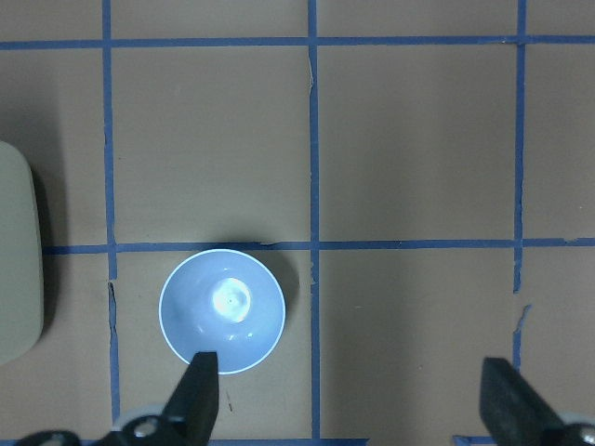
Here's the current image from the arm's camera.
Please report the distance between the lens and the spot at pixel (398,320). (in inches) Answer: About 20.4 in.
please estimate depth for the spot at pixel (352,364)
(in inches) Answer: About 20.5 in.
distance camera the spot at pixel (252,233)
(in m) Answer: About 0.516 m.
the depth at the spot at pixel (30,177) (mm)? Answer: About 495 mm.
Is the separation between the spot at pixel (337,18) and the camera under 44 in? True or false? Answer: True.
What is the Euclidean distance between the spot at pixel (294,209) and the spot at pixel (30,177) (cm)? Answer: About 30.6 cm.
